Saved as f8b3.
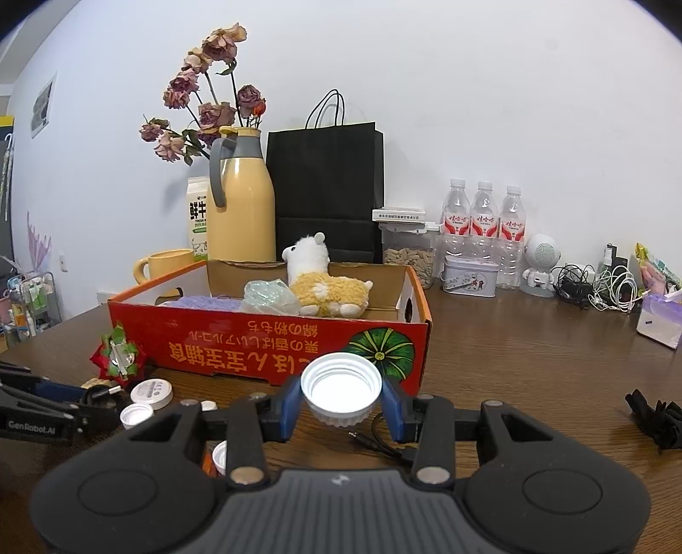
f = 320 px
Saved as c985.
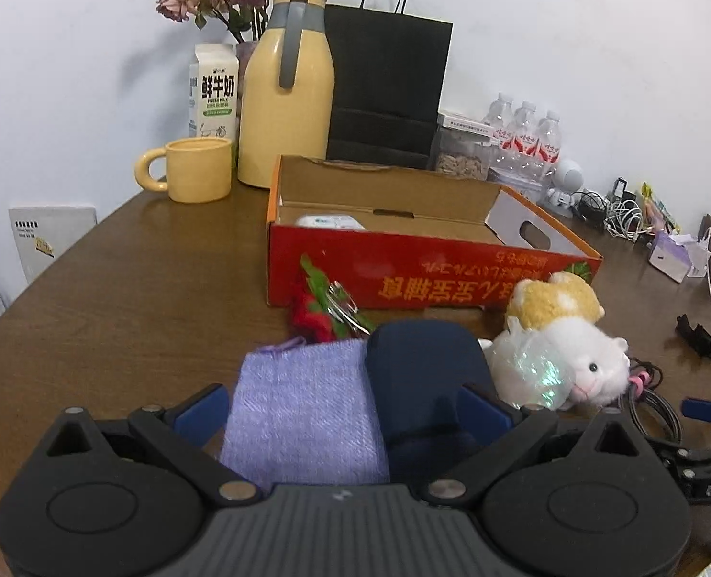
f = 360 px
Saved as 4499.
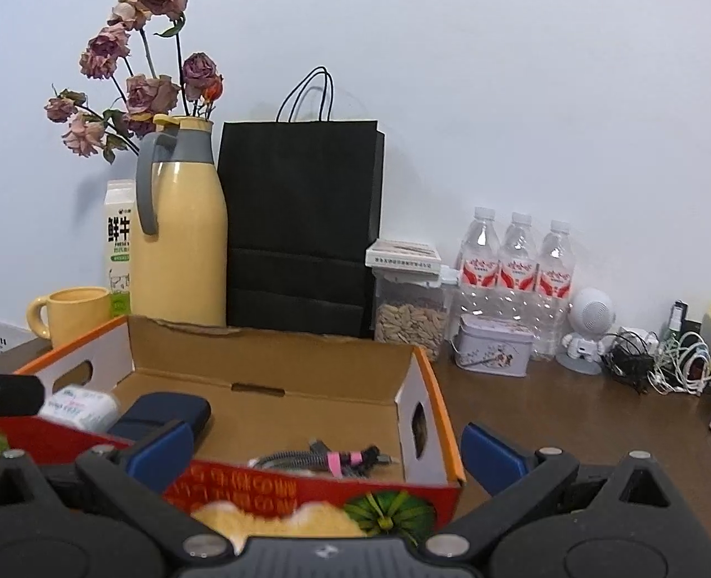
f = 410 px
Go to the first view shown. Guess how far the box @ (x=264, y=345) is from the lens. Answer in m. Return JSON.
{"result_m": 0.261}
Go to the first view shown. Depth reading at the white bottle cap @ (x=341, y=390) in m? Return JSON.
{"result_m": 0.127}
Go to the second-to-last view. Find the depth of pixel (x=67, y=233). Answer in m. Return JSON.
{"result_m": 0.788}
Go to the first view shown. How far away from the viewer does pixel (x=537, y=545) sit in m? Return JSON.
{"result_m": 0.032}
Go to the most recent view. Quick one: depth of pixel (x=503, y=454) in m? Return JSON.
{"result_m": 0.102}
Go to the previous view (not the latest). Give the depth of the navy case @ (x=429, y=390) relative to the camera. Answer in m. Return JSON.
{"result_m": 0.168}
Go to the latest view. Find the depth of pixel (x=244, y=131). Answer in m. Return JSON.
{"result_m": 0.596}
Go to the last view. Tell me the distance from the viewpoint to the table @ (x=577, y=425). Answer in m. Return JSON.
{"result_m": 0.409}
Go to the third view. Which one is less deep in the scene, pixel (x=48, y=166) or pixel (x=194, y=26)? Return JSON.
{"result": "pixel (x=194, y=26)"}
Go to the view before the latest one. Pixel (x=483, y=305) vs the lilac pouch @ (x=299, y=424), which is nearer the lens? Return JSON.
{"result": "lilac pouch @ (x=299, y=424)"}
